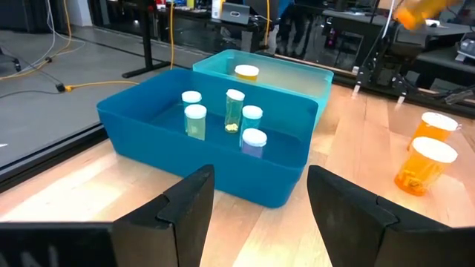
<question>hmm, the blue bin at pixel 141,113... left of my hand or right? Format: JSON</question>
<answer>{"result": "left"}</answer>
<question>Estimate the left/right move needed to align the gripper with the small bottle at pixel 195,110. Use millimeters. Format: JSON Use signs: + is left.</question>
<answer>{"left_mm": 67}</answer>
<question>How far apart are the jaw tips and the white cap at pixel 254,137, in millimeters? Format: JSON</question>
<answer>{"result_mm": 159}</answer>
<question>How far forward must the end effector still travel before its fingertips draw even with the blue bin at pixel 141,113, in millimeters? Format: JSON</question>
<answer>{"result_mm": 254}</answer>
